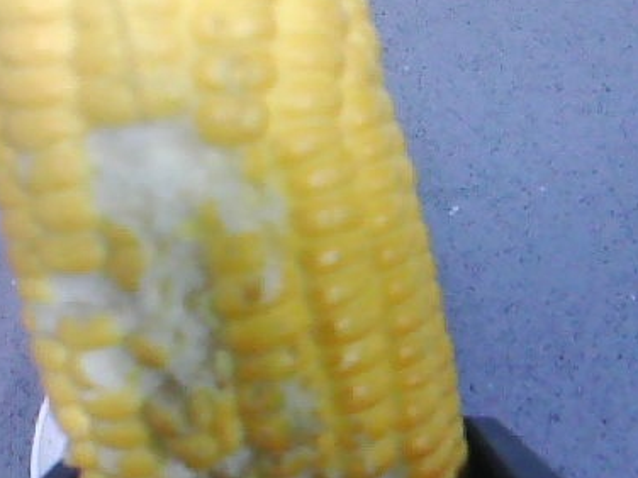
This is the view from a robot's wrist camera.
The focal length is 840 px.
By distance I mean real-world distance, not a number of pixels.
Q: Distance between point (537, 446) and point (291, 38) please
Roughly is fine.
A: Around 0.37 meters, point to point.
Q: Determine whether point (12, 97) or point (537, 114) is closer to the camera.
A: The closer one is point (12, 97).
Q: Looking at this photo, what's the depth of point (291, 38)? Roughly is fine.
A: Approximately 0.09 meters.
Q: Point (537, 446) or point (21, 33), which one's closer?
A: The nearer one is point (21, 33).
